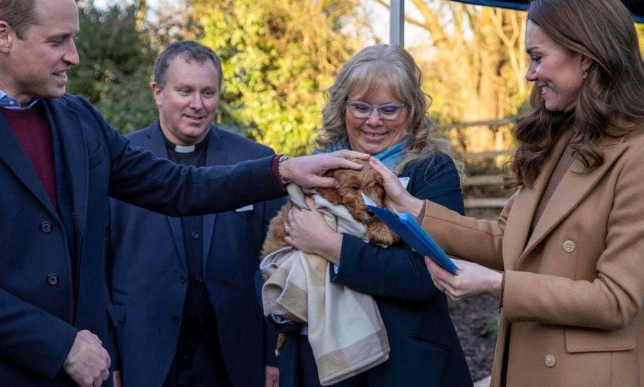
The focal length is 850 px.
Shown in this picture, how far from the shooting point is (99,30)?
13.2m

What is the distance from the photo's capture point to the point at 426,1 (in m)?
15.3

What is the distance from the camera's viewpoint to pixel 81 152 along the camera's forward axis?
9.33ft

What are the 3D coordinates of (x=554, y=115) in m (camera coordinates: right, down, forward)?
(0.80, -0.27, 2.93)

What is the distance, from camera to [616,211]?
253cm

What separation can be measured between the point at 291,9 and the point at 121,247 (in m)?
10.3

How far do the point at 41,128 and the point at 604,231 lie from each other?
1819mm

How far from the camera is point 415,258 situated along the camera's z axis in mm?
3027

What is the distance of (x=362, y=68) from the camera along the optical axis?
10.9ft

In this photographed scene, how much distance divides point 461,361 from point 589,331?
656 mm

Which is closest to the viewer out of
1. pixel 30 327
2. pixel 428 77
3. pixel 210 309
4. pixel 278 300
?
pixel 30 327

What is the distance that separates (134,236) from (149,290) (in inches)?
10.8

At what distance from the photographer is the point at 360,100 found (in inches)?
130

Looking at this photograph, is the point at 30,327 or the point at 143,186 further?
the point at 143,186

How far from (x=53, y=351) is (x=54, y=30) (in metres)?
1.00

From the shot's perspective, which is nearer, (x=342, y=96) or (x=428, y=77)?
(x=342, y=96)

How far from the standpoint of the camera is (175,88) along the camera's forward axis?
407 centimetres

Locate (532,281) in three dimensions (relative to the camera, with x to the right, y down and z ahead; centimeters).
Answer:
(64, 27, 259)

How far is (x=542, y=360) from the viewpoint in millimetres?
2713

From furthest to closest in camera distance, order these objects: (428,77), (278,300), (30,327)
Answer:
(428,77) > (278,300) > (30,327)

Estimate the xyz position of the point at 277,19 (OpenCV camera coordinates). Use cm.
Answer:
(-70, -276, 1351)

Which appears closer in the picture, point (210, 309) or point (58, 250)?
point (58, 250)

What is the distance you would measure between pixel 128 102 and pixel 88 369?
8.73m
